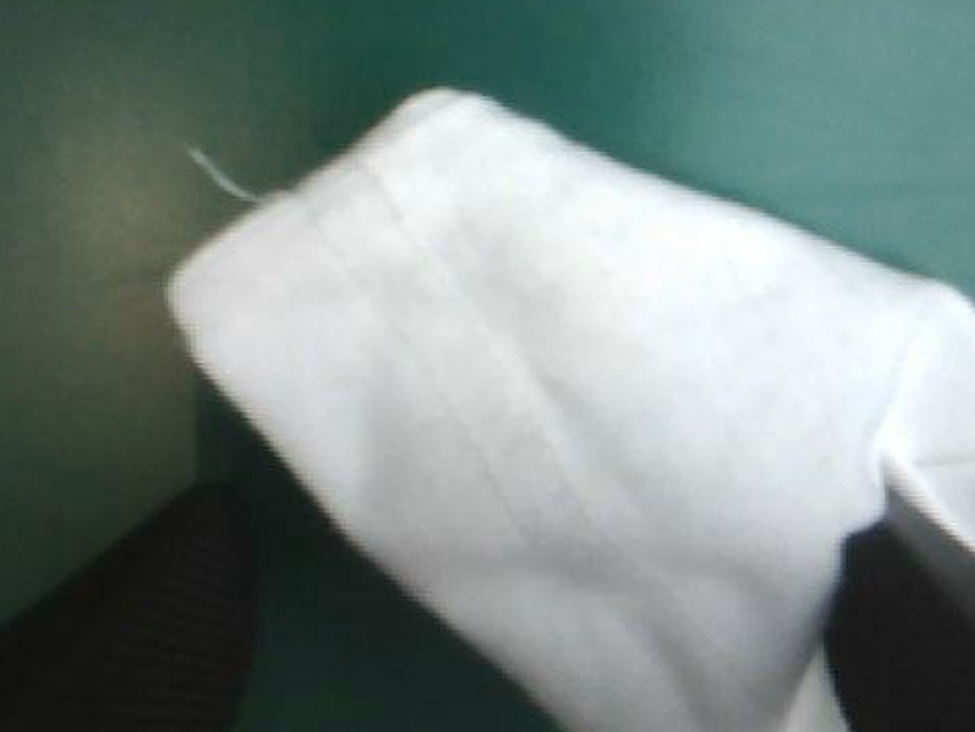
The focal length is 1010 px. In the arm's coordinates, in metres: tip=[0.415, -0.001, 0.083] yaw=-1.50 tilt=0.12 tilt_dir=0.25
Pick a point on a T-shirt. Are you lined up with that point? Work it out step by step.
T-shirt: pixel (570, 378)
Where the gripper would land: (551, 554)
Offset right in the picture: about 0.003 m
Offset up in the picture: about 0.024 m
Picture right, in the arm's axes = (cos(yaw), sin(yaw)) = (cos(-1.50), sin(-1.50)) = (0.071, -0.997)
Picture up, in the arm's axes = (-sin(yaw), cos(yaw)) = (0.997, 0.071)
Move = offset right * picture right + offset up * picture up = 0.003 * (0.071, -0.997) + 0.024 * (0.997, 0.071) = (0.024, -0.001) m
New position = tip + move = (0.415, -0.001) + (0.024, -0.001) = (0.439, -0.002) m
Distance to move = sqrt(0.024^2 + (-0.001)^2) = 0.024 m
Lined up (within 0.02 m)? 0.024 >= 0.02, so no
